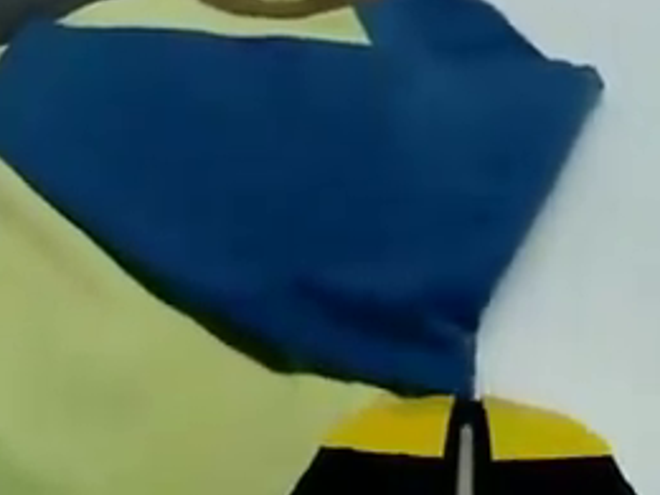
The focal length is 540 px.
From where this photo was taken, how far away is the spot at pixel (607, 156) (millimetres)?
158mm
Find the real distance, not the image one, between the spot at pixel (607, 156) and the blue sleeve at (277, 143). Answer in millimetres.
112mm
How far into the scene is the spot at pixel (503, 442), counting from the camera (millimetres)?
89mm
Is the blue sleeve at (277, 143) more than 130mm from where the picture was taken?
yes
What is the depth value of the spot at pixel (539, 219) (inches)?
6.0in
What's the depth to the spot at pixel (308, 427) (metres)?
0.133m
